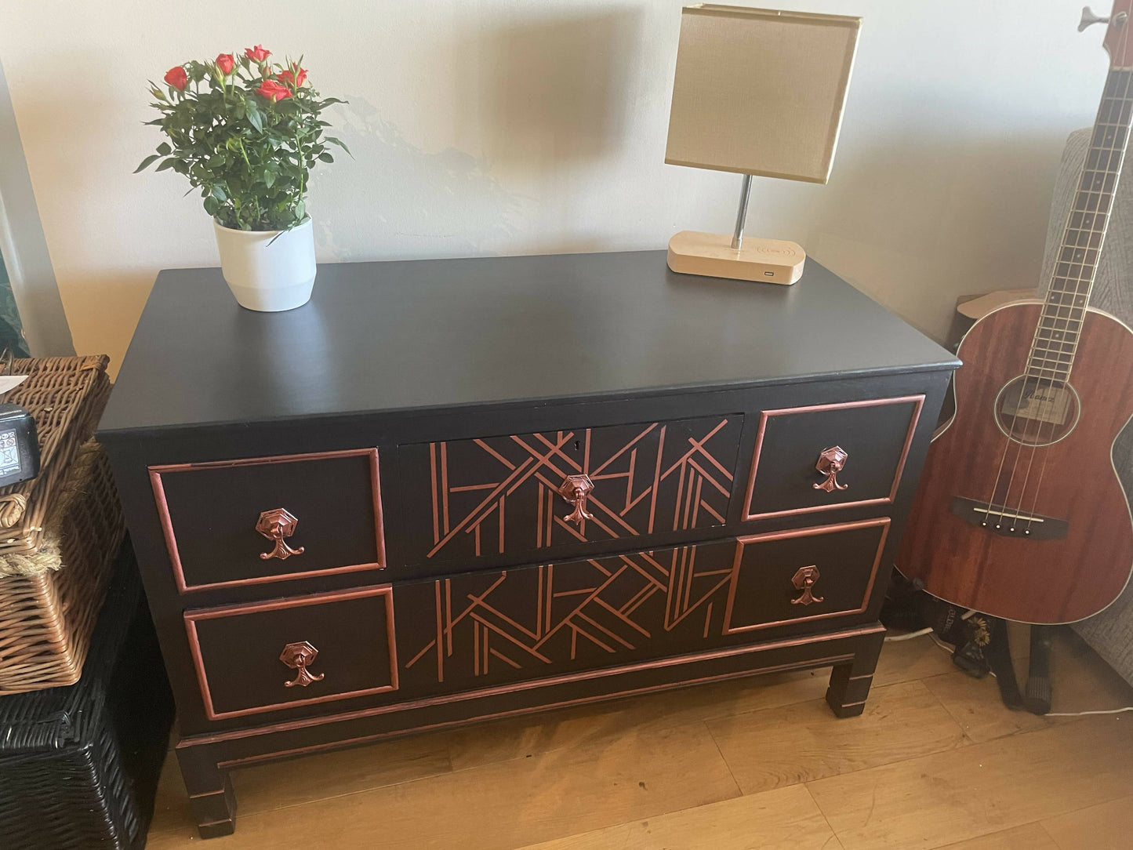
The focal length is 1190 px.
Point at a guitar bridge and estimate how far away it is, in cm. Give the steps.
Location: (1008, 521)
Edge pixels: (952, 506), (1065, 533)
Apparent size = sqrt((1065 - 952)^2 + (533 - 506)^2) = 116 px
Physical size: about 16.9 cm
Depth = focal length * physical size / apparent size = 1190 * 16.9 / 116 = 173.4 cm
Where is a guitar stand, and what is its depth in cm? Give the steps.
Location: (1033, 672)
Edge pixels: (997, 616), (1038, 713)
Apparent size = sqrt((1038 - 997)^2 + (713 - 616)^2) = 105 px
Physical size: about 16.0 cm
Depth = focal length * physical size / apparent size = 1190 * 16.0 / 105 = 181.3 cm
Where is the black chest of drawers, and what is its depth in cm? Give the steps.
Location: (508, 490)
Edge pixels: (134, 537), (929, 435)
Apparent size = sqrt((929 - 134)^2 + (537 - 435)^2) = 802 px
Physical size: about 96.5 cm
Depth = focal length * physical size / apparent size = 1190 * 96.5 / 802 = 143.2 cm
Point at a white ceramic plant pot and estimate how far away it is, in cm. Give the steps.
Location: (269, 265)
Edge pixels: (220, 254), (314, 277)
Apparent size = sqrt((314 - 220)^2 + (277 - 254)^2) = 97 px
Physical size: about 11.6 cm
Depth = focal length * physical size / apparent size = 1190 * 11.6 / 97 = 142.3 cm
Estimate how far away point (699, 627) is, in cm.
156.9
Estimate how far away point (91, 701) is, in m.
1.366
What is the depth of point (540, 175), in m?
1.665
